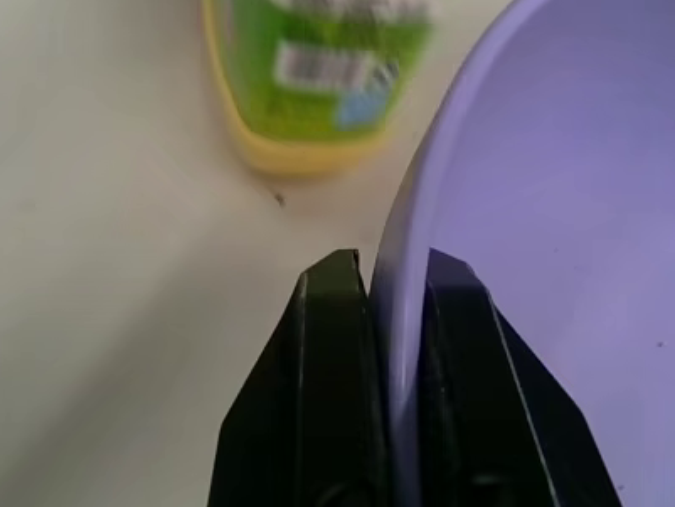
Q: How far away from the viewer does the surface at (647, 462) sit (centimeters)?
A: 13.5 centimeters.
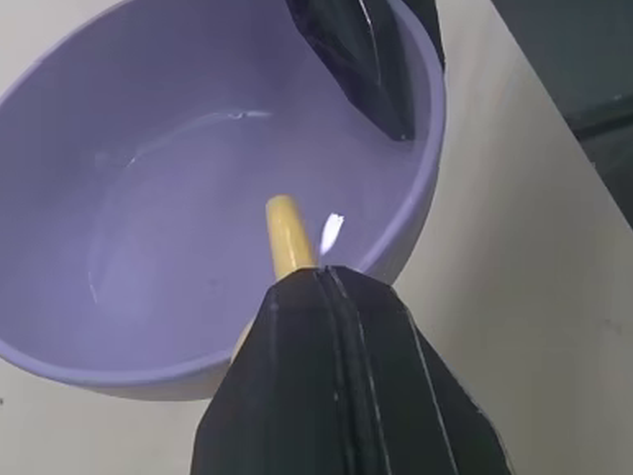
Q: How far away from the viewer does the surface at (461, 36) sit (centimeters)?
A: 39.4 centimeters.
